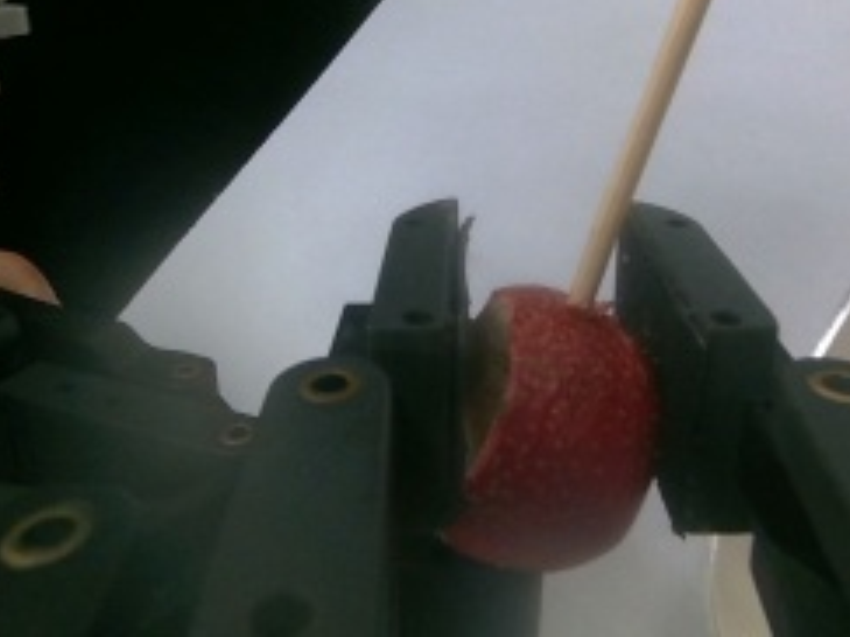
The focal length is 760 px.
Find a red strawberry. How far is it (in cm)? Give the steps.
Pixel: (561, 390)
Edges: (539, 568), (575, 308)
Apparent span = sqrt((575 - 539)^2 + (568 - 308)^2) = 262 px
Physical span ≈ 2.9 cm
Depth = focal length * physical span / apparent span = 760 * 2.9 / 262 = 8.4 cm
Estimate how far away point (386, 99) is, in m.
0.36
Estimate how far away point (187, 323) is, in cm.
34.9
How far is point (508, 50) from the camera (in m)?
0.31
